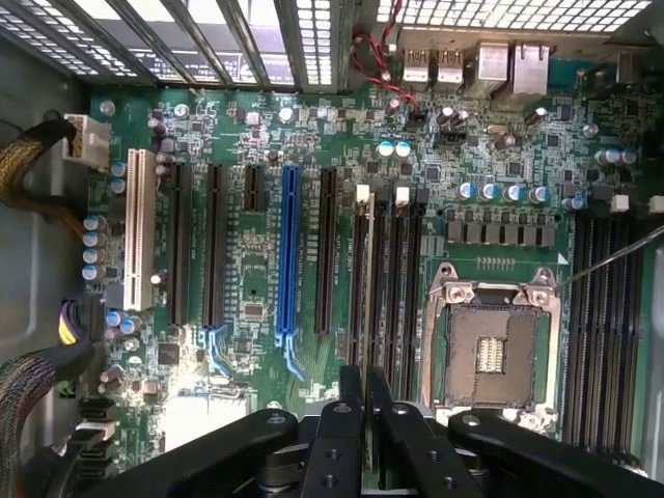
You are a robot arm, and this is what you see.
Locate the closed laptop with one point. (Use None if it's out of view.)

None

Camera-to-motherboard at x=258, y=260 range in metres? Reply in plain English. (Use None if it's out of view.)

Maybe 0.230 metres.

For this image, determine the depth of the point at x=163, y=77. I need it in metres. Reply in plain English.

Somewhere near 0.214 metres.

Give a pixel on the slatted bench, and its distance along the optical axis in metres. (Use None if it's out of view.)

None

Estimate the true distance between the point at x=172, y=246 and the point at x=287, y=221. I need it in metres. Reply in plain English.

About 0.064 metres.

